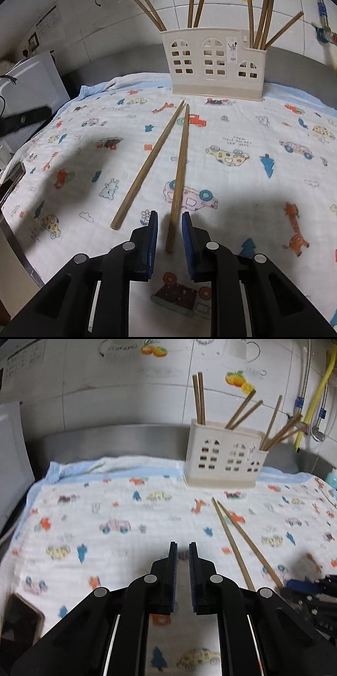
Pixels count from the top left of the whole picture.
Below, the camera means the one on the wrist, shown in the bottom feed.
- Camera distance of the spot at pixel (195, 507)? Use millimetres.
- approx. 312 millimetres
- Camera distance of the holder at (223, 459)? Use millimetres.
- approx. 324 millimetres
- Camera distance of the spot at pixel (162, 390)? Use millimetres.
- approx. 330 millimetres
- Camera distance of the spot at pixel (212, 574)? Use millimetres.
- approx. 86 millimetres
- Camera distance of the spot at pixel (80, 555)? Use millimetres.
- approx. 213 millimetres
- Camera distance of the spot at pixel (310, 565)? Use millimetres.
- approx. 202 millimetres
